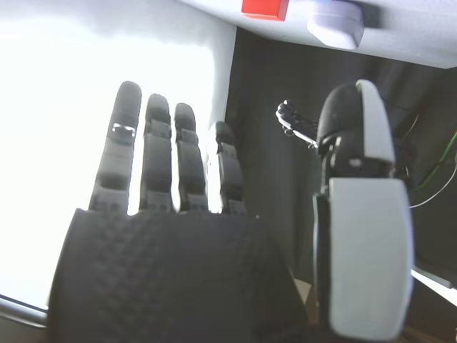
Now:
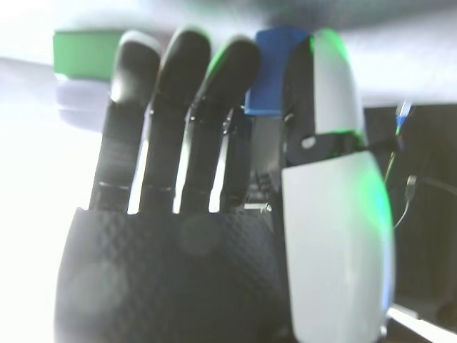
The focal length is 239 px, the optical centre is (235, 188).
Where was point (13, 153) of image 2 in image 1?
[130, 62]
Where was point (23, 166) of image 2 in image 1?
[135, 75]
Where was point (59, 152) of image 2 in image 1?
[160, 70]
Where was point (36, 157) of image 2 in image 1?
[144, 70]
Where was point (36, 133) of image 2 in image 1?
[147, 50]
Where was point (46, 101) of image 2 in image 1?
[158, 25]
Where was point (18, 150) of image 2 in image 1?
[134, 60]
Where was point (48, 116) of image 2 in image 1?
[157, 37]
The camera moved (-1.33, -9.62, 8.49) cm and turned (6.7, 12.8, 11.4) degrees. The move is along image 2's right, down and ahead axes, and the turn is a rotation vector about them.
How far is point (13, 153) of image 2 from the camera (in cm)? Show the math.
Match in image 1: (130, 62)
Lens distortion: too large to triangulate
Estimated depth ≈ 37.5 cm
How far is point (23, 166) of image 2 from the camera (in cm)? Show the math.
Match in image 1: (135, 75)
Lens distortion: too large to triangulate
Estimated depth ≈ 39.2 cm
